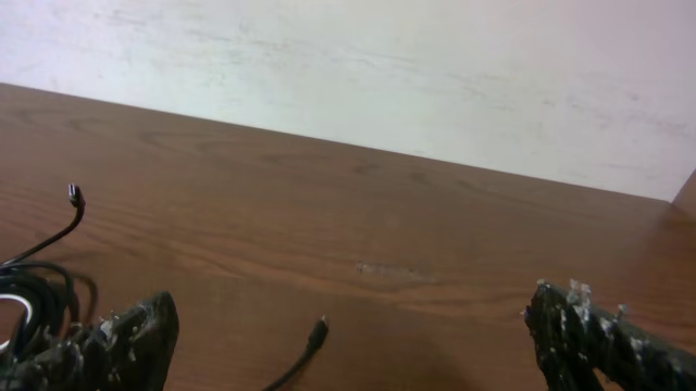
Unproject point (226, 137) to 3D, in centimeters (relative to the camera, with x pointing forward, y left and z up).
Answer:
(57.2, 19.1, 9.2)

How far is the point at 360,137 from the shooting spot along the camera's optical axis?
24.24 inches

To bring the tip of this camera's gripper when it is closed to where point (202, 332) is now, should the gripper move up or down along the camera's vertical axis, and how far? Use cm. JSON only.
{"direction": "down", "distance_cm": 7.3}

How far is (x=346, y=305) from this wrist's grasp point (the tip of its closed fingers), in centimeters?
23.1

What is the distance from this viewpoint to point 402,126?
0.599 meters

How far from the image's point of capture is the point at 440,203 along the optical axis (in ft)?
1.624

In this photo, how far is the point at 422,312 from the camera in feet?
1.059

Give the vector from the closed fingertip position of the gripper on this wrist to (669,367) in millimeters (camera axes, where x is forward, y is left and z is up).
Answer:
(-38, -52, 7)

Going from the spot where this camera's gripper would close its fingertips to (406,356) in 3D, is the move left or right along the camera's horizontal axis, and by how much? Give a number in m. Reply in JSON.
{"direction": "right", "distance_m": 0.049}

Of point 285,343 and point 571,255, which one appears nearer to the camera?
point 285,343

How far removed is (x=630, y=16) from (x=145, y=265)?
2.244ft

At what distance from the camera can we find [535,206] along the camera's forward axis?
1.727 ft

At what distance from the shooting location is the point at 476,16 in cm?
50.8

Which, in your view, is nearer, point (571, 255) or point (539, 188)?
point (571, 255)

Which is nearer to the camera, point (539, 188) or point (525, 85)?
point (525, 85)

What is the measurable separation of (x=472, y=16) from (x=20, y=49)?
740 mm

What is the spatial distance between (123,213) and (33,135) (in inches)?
9.85

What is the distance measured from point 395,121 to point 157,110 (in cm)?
42.1

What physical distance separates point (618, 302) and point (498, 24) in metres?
0.394

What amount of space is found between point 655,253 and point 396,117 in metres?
0.407

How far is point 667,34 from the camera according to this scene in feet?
1.632

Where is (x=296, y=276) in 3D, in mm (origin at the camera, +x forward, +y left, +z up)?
(337, 46, -79)

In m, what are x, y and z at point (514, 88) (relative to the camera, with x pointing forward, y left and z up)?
(0.552, -0.268, 0.166)

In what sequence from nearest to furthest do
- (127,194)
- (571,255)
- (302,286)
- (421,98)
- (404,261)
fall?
(302,286) < (404,261) < (127,194) < (571,255) < (421,98)

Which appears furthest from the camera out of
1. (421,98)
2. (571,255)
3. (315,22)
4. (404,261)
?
(421,98)

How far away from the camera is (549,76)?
53.9 cm

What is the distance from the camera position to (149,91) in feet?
1.997
